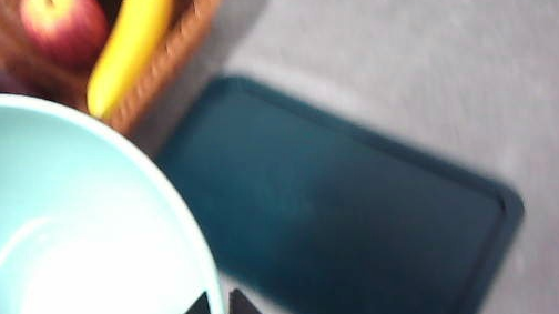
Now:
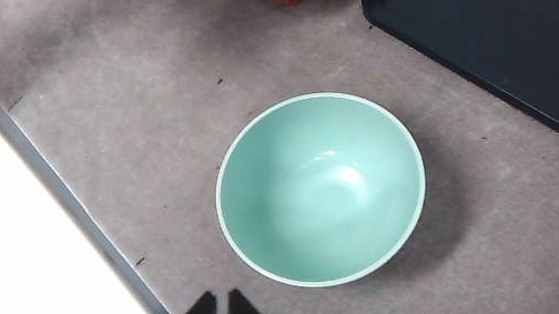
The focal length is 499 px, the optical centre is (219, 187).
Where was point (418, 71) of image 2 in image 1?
hidden
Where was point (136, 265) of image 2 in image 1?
out of view
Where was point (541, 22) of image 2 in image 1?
[276, 224]
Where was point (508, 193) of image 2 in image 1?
out of view
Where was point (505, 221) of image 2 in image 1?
out of view
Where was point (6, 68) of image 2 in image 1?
out of view
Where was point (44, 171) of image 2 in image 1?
out of view
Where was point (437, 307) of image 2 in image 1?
out of view
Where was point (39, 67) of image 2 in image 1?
out of view
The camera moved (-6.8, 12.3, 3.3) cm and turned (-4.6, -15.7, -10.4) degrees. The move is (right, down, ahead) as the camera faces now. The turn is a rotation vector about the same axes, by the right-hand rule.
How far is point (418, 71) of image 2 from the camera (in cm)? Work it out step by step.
In image 1: hidden, so can't triangulate
Depth: about 35.0 cm
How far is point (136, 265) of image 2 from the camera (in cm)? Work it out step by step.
In image 1: out of view, so can't triangulate
Depth: about 37.1 cm
